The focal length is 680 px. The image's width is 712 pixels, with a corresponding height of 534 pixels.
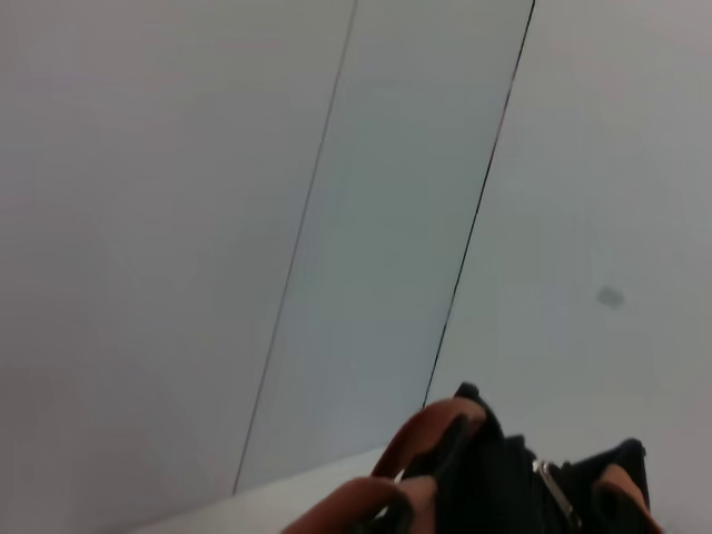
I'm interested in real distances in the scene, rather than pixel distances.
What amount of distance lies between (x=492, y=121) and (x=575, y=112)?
10.1cm

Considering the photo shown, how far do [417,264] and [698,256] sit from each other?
1.062ft

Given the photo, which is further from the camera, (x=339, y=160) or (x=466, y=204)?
(x=466, y=204)

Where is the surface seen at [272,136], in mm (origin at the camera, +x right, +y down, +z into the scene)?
(-59, -103, 523)

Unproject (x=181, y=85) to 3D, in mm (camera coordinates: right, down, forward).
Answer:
(-106, -118, 435)

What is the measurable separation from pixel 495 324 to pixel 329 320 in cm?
31.5

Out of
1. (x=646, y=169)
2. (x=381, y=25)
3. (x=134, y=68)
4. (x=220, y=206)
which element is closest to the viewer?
(x=134, y=68)

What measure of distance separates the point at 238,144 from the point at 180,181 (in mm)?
59

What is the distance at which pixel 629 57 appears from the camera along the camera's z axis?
0.82 m

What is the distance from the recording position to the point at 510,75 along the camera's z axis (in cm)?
87.1

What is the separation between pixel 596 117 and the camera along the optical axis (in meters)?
0.84

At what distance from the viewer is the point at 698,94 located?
0.78 m

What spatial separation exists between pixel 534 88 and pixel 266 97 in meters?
0.48

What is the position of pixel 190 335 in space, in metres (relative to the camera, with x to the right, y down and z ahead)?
(-0.118, 0.049, 0.507)

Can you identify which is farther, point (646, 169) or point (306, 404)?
point (646, 169)

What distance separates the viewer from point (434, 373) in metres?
0.94

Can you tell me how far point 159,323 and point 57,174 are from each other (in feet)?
0.45

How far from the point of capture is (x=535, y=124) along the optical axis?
869 mm

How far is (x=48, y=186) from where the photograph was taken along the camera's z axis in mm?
379

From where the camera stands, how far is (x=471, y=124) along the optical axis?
823 millimetres

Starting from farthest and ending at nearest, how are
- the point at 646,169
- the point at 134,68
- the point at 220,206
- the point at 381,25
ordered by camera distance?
the point at 646,169
the point at 381,25
the point at 220,206
the point at 134,68

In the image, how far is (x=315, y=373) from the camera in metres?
0.68

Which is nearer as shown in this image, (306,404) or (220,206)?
(220,206)
